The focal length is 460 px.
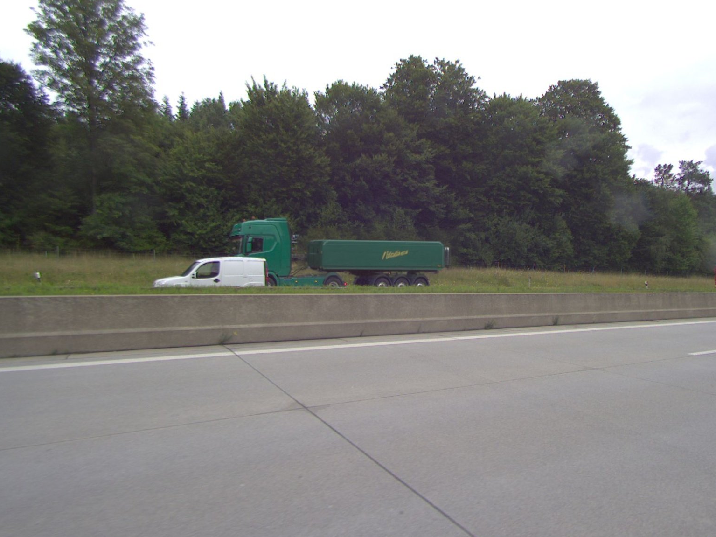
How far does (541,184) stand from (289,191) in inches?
1206

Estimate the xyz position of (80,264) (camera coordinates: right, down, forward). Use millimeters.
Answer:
(-16662, -234, 28998)

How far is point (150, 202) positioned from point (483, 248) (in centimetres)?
3668

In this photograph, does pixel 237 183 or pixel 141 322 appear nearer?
pixel 141 322

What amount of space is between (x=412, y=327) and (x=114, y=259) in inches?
1125

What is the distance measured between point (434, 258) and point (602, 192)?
44001 millimetres

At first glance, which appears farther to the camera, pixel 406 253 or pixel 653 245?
pixel 653 245

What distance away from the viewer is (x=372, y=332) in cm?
1052

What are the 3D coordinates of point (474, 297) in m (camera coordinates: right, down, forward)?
(3.31, 0.80, 12.79)

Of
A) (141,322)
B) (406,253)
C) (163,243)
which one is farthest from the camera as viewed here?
(163,243)

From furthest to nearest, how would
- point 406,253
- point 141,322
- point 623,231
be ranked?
point 623,231
point 406,253
point 141,322

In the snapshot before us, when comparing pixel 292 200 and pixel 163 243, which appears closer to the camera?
pixel 163 243

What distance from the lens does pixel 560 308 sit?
14430 mm

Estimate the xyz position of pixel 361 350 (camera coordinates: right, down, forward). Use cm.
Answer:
(8, 144, 843)

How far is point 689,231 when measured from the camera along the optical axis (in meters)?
75.0

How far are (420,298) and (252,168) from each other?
37339mm

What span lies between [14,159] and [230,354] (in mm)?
42442

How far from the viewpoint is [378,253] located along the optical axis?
25588 mm

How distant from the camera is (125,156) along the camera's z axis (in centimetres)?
4863

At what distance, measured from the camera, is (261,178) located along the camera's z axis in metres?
45.5

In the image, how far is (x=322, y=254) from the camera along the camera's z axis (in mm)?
25256

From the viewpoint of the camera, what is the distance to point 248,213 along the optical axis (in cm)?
4563

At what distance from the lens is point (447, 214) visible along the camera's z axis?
55.5 m
